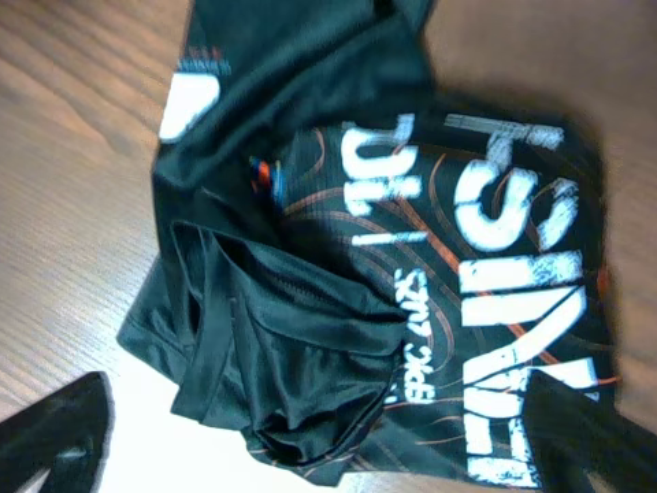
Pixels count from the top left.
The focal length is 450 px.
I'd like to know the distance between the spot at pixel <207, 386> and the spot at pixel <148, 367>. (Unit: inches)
About 3 in

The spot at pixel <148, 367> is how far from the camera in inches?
About 11 in

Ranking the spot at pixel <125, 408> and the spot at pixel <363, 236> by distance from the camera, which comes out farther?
The spot at pixel <125, 408>

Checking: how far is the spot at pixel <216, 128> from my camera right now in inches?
About 9 in

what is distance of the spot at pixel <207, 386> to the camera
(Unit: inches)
About 9 in

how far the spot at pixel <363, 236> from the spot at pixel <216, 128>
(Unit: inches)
About 4 in

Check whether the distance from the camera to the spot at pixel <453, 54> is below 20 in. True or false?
True

